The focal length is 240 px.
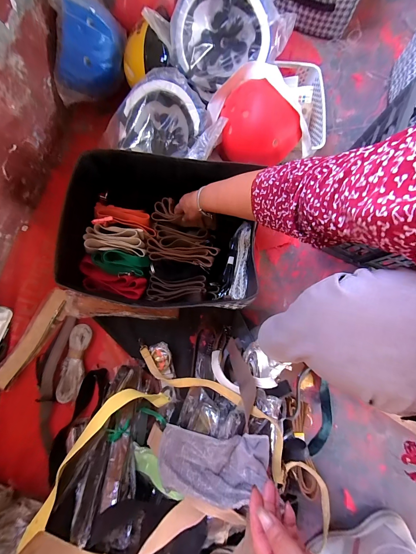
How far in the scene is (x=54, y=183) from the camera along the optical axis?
705mm

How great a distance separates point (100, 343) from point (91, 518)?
315 mm

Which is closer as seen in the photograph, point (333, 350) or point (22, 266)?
point (333, 350)

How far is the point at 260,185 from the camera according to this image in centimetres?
35.8

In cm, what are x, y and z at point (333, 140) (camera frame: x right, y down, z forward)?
(39.3, -43.1, 75.6)

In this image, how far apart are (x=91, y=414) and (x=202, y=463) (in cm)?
31.0

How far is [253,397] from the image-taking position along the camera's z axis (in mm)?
467

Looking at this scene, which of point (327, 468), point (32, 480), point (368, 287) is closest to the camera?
point (368, 287)

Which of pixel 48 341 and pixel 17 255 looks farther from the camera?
pixel 17 255

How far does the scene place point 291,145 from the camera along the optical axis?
58.8cm

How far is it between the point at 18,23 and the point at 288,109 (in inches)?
24.58

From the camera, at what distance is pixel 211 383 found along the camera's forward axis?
0.479 metres

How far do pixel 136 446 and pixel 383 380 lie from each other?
1.609ft

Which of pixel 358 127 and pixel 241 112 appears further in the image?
pixel 358 127

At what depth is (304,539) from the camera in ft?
1.796

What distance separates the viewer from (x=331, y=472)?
0.589m

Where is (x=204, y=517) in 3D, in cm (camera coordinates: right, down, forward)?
(-0.6, 38.8, 41.4)

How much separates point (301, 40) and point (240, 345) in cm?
107.6

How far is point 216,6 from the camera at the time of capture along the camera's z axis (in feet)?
1.884

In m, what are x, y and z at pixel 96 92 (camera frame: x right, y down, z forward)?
(-0.310, -0.511, 0.642)

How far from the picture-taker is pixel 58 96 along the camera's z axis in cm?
63.0

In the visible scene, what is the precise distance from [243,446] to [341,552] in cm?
37.4

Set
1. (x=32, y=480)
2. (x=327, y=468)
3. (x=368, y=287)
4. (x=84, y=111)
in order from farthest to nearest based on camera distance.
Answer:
(x=84, y=111)
(x=327, y=468)
(x=32, y=480)
(x=368, y=287)
